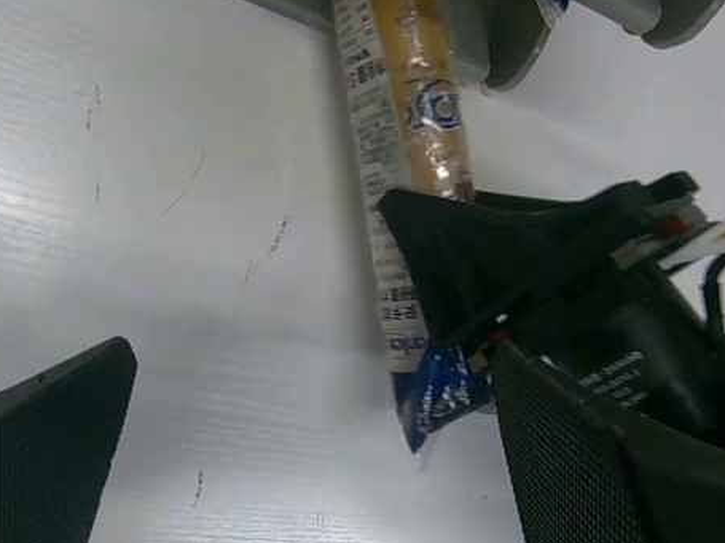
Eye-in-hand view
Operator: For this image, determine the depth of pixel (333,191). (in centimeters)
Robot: About 34.2 cm.
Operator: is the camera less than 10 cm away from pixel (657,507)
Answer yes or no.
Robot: yes
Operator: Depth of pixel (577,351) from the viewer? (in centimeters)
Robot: The camera is 23.5 cm from pixel (577,351).
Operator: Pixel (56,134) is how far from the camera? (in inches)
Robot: Depth: 10.4 in.
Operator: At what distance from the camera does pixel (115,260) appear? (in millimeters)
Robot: Its depth is about 279 mm.
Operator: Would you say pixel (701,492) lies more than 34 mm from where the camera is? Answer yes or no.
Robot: yes
